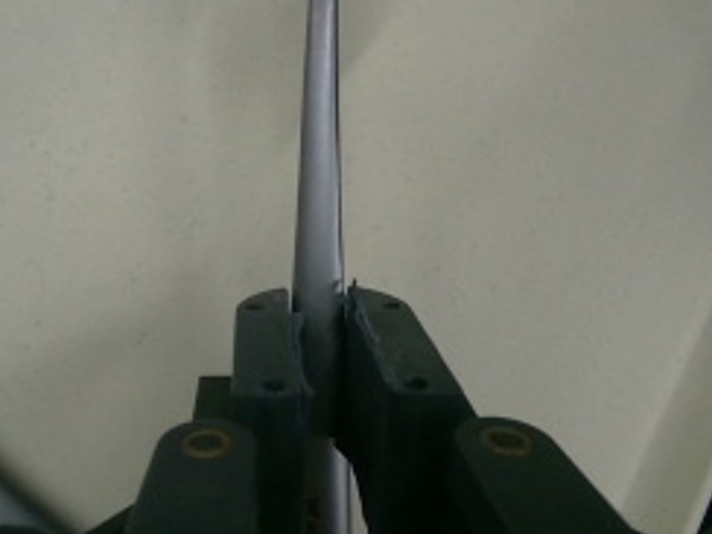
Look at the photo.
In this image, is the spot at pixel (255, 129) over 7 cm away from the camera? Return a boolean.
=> True
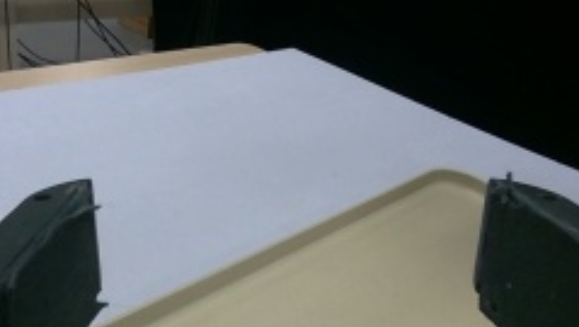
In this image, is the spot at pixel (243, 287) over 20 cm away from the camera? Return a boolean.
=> True
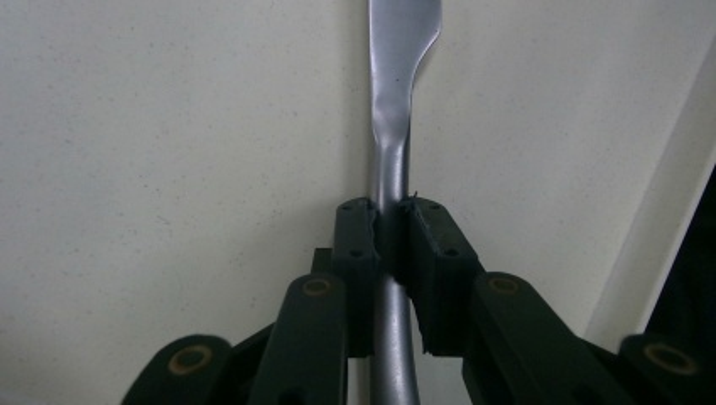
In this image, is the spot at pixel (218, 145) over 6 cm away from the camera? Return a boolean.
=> True
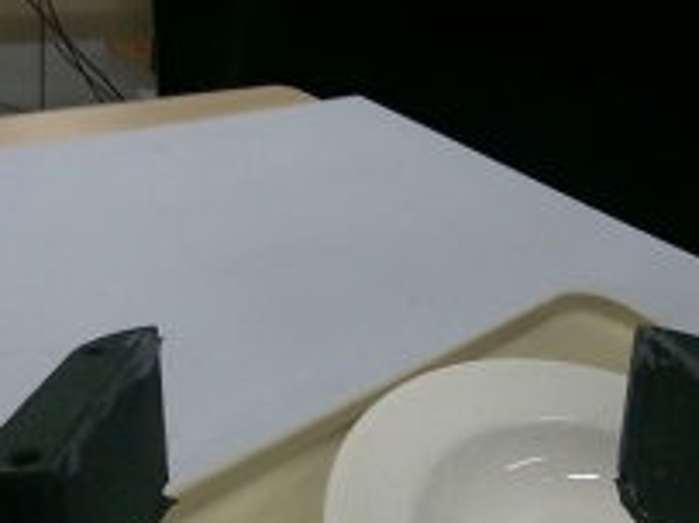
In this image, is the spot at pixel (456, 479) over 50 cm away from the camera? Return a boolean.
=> False
